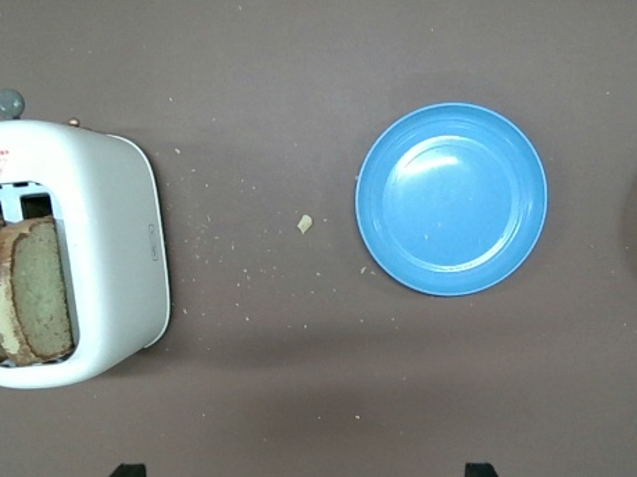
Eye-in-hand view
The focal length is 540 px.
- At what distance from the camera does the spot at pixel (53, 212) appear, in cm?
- 44.3 cm
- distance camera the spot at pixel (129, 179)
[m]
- 0.526 m
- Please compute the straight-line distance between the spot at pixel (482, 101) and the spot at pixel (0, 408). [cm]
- 64.7 cm
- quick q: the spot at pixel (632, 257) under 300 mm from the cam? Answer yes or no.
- no
